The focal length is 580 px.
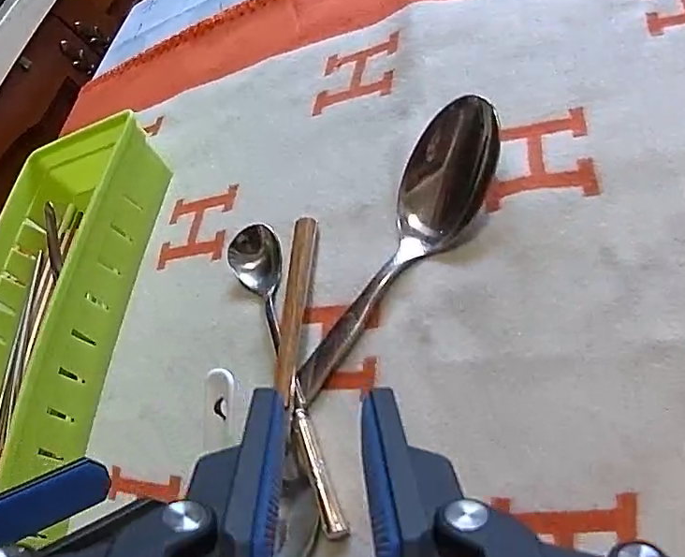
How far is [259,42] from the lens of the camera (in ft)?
1.154

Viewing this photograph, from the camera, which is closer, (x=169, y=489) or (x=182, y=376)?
(x=169, y=489)

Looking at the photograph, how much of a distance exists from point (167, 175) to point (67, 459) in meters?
0.172

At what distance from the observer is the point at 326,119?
282 mm

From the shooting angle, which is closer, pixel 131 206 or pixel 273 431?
pixel 273 431

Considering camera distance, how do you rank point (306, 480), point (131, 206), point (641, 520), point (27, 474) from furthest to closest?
point (131, 206) > point (27, 474) > point (306, 480) > point (641, 520)

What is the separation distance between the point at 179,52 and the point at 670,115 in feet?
1.145

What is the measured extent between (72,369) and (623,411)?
23.8 centimetres

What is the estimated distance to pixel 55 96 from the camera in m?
0.532

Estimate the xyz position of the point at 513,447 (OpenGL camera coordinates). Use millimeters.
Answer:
(54, -53, -169)

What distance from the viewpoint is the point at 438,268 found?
21.2cm

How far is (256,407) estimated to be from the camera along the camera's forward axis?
0.114 m

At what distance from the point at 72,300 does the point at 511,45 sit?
0.799 ft

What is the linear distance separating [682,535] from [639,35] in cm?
20.0

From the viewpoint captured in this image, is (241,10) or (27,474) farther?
(241,10)

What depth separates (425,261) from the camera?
216 mm

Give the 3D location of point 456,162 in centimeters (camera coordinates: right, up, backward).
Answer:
(4.2, 4.3, -20.6)

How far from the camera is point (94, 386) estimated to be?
26.8cm

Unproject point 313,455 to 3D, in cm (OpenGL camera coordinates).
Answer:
(-1.0, -6.3, -19.6)

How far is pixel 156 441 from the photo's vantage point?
9.42 inches

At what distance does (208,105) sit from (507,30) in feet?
0.625

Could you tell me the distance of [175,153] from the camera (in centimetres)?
33.7

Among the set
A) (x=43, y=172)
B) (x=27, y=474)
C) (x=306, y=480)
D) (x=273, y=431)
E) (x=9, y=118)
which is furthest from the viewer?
(x=9, y=118)
